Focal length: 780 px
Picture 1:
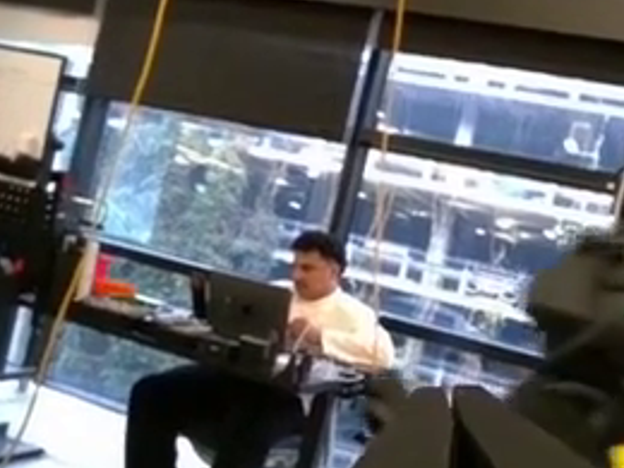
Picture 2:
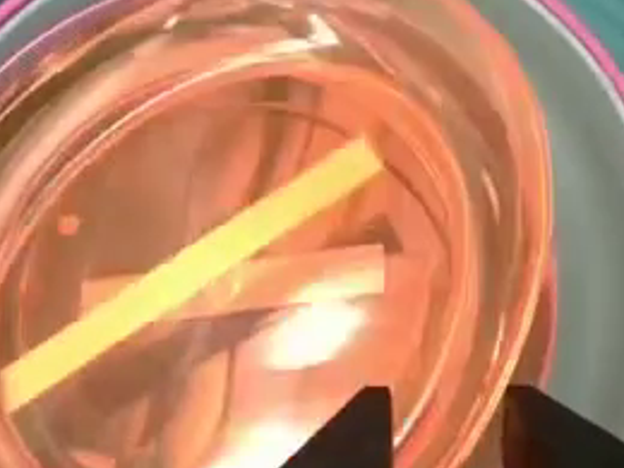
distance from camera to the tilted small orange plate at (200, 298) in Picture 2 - 0.2 metres
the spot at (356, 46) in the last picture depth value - 0.2 metres
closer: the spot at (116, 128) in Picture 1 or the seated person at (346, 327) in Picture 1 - The seated person at (346, 327) in Picture 1
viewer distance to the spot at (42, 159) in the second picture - 0.2 metres
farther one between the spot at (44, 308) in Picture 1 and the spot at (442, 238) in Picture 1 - The spot at (442, 238) in Picture 1
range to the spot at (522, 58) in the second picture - 0.2 metres
